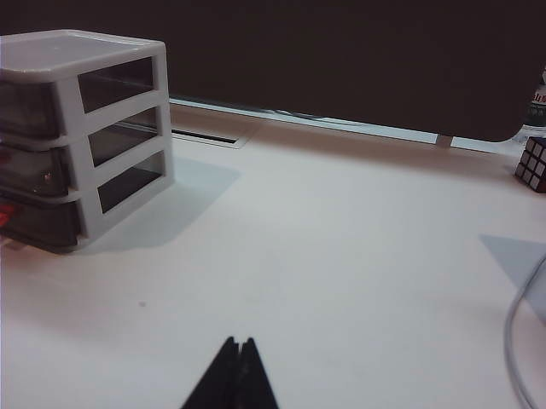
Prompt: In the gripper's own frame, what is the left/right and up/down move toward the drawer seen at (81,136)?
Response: Left: 6.1 inches / down: 1.5 inches

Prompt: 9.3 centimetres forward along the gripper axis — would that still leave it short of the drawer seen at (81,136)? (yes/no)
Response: Yes

